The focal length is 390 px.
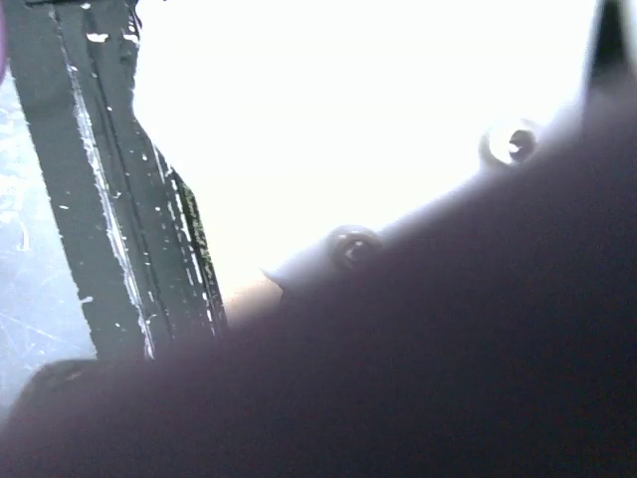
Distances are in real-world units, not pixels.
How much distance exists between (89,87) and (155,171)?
0.296ft

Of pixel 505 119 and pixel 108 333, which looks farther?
pixel 108 333

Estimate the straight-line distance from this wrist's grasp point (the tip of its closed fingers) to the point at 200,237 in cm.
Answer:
24.1

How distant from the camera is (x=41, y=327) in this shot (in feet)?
1.156

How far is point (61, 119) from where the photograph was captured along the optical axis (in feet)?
1.099

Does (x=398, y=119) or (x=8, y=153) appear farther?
(x=8, y=153)

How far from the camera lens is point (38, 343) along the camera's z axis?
0.354m

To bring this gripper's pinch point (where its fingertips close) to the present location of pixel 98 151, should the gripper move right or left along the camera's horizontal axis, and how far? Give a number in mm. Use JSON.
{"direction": "left", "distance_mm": 200}

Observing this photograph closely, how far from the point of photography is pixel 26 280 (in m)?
0.347

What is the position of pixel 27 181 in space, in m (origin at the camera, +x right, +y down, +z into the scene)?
(-0.261, -0.055, 0.339)

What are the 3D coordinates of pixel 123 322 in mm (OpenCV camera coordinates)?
(-185, 72, 357)

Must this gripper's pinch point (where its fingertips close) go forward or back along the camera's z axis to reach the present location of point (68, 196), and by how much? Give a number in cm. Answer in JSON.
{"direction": "forward", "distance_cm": 19.3}

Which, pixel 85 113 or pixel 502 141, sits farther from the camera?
pixel 85 113

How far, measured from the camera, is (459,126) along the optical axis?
1.55 inches

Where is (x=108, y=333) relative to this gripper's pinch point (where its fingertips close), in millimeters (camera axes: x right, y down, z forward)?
(-198, 66, 208)

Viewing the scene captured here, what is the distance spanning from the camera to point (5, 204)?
1.113 feet

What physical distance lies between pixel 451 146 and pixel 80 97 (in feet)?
1.285

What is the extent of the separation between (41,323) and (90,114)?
0.194 metres

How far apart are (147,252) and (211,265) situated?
0.058m

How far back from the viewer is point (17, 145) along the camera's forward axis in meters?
0.335

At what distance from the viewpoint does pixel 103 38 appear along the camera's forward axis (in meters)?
0.334

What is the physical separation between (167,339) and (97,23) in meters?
0.285

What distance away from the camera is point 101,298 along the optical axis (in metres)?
0.353

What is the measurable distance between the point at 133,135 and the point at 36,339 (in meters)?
0.206

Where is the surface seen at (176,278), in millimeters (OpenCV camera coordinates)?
(-137, 32, 361)
